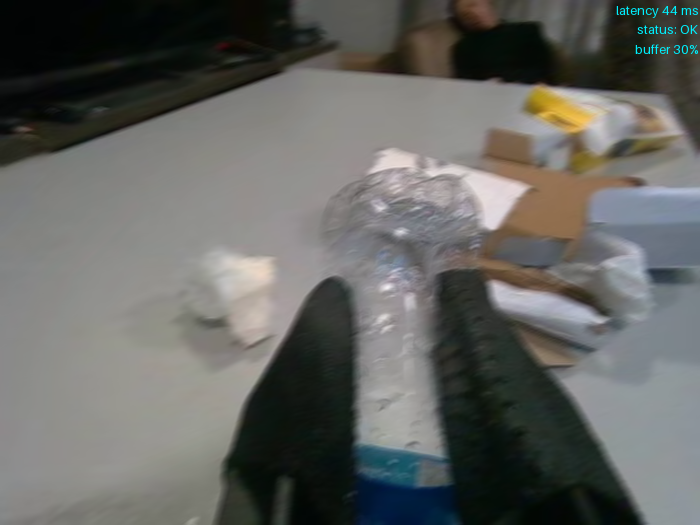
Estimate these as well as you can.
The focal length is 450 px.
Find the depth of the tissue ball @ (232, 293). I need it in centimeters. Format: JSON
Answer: {"result_cm": 25.0}
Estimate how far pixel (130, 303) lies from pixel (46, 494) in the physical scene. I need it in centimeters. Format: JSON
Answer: {"result_cm": 13.1}
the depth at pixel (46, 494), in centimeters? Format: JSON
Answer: {"result_cm": 19.3}
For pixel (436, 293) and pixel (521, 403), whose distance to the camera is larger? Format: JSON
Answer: {"result": "pixel (436, 293)"}
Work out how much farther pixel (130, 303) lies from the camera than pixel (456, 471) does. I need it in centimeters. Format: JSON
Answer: {"result_cm": 23.7}
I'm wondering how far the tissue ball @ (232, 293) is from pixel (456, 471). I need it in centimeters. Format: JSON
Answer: {"result_cm": 20.4}
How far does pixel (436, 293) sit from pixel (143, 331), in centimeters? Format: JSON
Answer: {"result_cm": 24.0}
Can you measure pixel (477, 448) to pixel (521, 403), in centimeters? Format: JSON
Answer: {"result_cm": 0.9}
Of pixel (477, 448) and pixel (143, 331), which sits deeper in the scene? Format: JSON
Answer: {"result": "pixel (143, 331)"}
